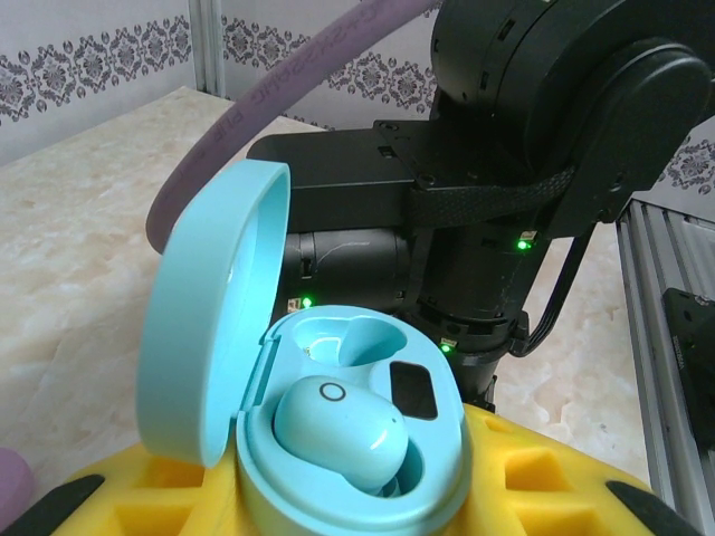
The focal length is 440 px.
Could you check which is nearer to the camera, the spot at (313, 236) or the light blue charging case at (352, 511)?
=> light blue charging case at (352, 511)
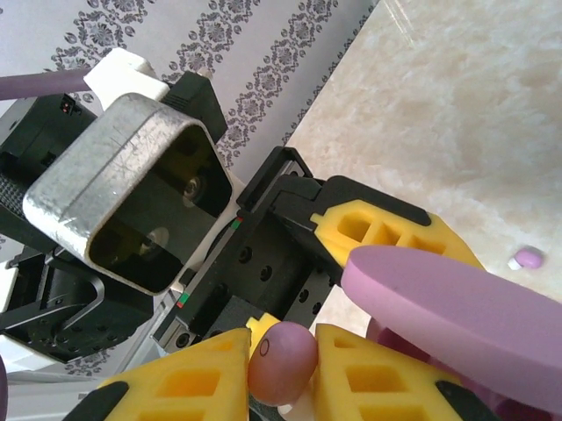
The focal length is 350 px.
Could you check which is nearer to the camera, the spot at (6, 259) or the spot at (463, 304)?
=> spot at (463, 304)
